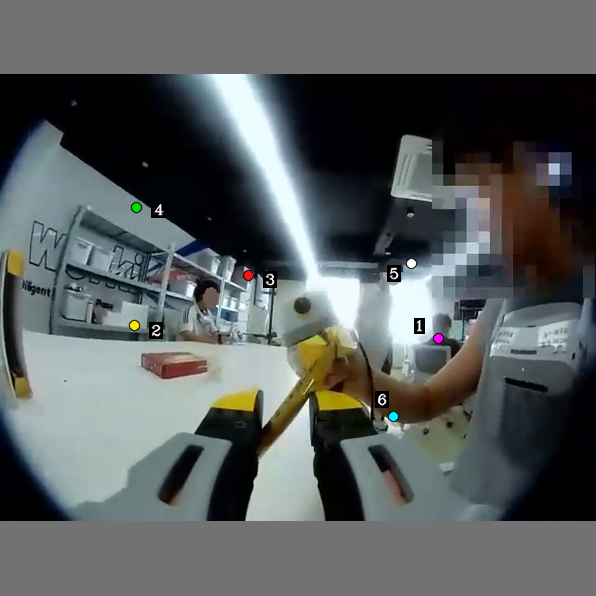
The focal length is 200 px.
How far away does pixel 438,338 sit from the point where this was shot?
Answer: 1.4m
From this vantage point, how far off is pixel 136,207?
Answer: 2.0m
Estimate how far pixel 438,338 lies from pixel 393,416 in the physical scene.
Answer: 1.5m
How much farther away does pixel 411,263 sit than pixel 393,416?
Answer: 3.7m
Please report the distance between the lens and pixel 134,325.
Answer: 1.8m
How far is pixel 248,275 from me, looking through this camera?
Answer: 4.7m
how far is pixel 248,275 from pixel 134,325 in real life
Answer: 3.2m
